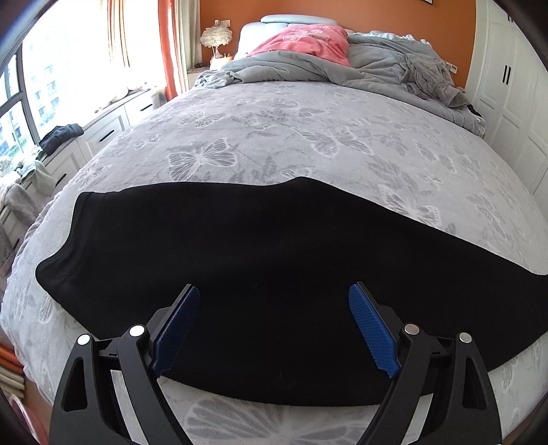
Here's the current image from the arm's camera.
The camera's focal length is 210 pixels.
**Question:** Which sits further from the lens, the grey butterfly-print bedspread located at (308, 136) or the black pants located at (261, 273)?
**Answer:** grey butterfly-print bedspread

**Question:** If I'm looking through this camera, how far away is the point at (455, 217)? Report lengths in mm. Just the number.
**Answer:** 261

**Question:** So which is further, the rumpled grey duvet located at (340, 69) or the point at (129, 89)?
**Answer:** point at (129, 89)

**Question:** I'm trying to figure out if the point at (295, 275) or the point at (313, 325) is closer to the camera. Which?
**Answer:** point at (313, 325)

